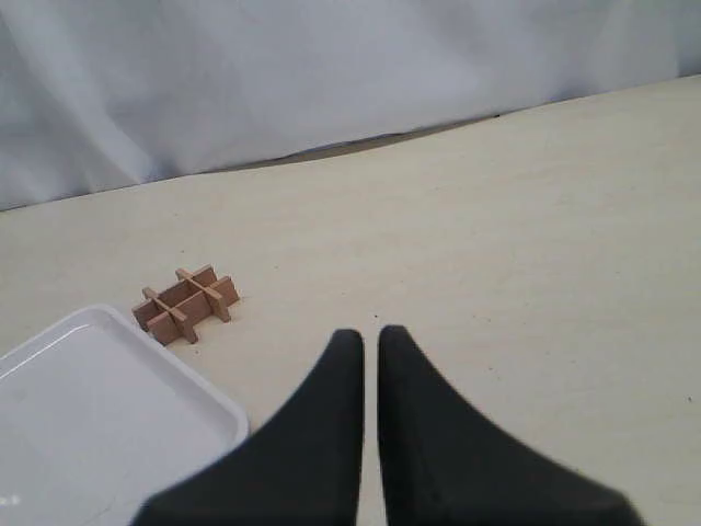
Is the spot at x=266, y=427 or the puzzle seen at x=185, y=304 the nearer one?
=> spot at x=266, y=427
How far away does the spot at x=274, y=157 sit from the point where this was shot? Give it in meters.
=> 0.712
How much distance separates the camera from the spot at x=225, y=338? Give it in meters.
=> 0.436
How far away does the spot at x=55, y=401 sit from the point where this was shot? Give it in meters.
=> 0.411
Between the spot at x=435, y=144 and the spot at x=577, y=424, which is at greater depth?
=> spot at x=435, y=144
